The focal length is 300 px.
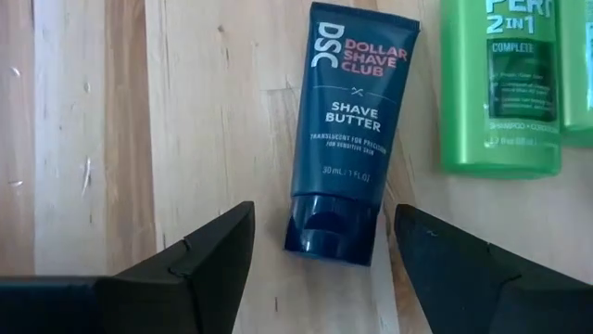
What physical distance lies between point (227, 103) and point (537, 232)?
5.34 inches

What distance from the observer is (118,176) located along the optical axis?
0.115 meters

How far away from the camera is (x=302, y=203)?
0.095 m

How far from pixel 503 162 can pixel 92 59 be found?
0.158 metres

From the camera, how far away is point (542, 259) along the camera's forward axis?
0.119 metres

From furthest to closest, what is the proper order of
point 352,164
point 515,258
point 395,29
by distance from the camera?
1. point 395,29
2. point 352,164
3. point 515,258

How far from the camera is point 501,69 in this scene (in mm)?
102

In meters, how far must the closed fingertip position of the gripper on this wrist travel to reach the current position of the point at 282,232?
0.018

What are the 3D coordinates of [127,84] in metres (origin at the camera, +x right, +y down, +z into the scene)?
(-0.069, -0.034, 0.120)

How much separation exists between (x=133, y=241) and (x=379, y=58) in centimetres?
11.4

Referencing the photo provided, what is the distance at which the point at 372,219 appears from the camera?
0.317 ft

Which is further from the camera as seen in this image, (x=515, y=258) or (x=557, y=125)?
(x=557, y=125)

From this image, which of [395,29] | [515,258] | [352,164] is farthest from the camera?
[395,29]

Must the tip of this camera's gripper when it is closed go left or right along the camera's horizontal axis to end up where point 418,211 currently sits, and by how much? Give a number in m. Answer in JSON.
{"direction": "right", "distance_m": 0.028}

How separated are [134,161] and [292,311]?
0.272ft

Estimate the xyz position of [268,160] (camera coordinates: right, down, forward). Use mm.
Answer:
(-12, -4, 119)

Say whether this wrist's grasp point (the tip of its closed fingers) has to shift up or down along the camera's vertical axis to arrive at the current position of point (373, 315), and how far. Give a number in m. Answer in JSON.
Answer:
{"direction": "down", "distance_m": 0.036}

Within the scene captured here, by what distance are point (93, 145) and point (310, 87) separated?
8.7 centimetres

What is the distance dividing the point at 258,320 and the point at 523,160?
0.352ft

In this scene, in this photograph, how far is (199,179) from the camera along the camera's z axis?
0.381 feet

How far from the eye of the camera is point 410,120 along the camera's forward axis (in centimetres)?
12.4

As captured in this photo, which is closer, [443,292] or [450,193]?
[443,292]

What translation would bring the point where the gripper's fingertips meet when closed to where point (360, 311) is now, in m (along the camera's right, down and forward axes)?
(0.013, 0.034, 0.003)

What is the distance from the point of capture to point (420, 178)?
121 mm

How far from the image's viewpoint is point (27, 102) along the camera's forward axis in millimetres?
116

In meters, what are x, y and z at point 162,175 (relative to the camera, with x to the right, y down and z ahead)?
(-0.052, 0.002, 0.116)

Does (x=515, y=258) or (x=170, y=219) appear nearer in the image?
(x=515, y=258)
